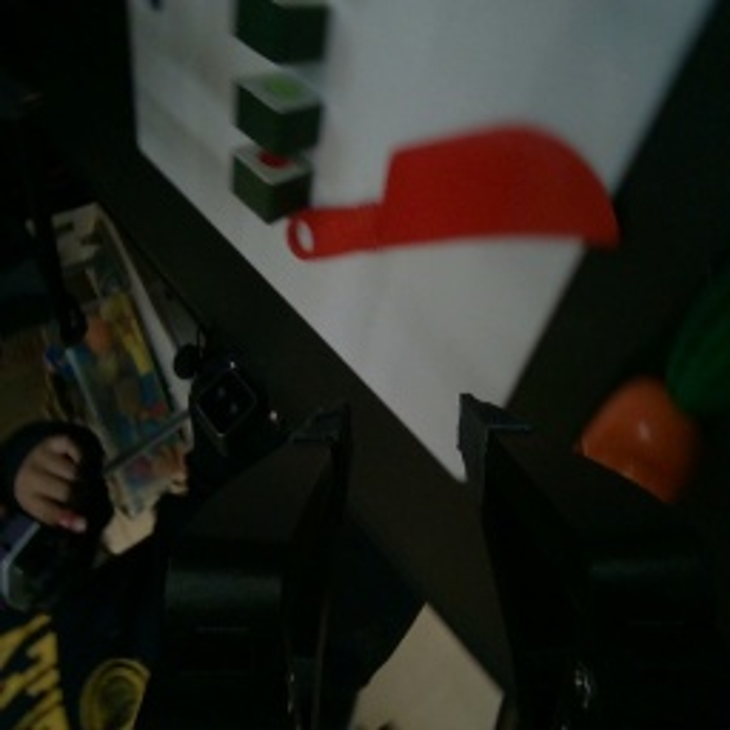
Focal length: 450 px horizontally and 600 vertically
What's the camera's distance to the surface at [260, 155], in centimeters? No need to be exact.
26 centimeters or so.
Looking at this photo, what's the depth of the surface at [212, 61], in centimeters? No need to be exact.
30 centimeters, roughly.
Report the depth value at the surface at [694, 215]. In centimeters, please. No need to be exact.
Roughly 16 centimeters.
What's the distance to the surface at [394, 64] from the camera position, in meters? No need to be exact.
It's about 0.22 meters away.
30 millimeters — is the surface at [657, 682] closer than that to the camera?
Nope.
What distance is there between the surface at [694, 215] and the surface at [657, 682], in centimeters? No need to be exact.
Somewhere around 15 centimeters.
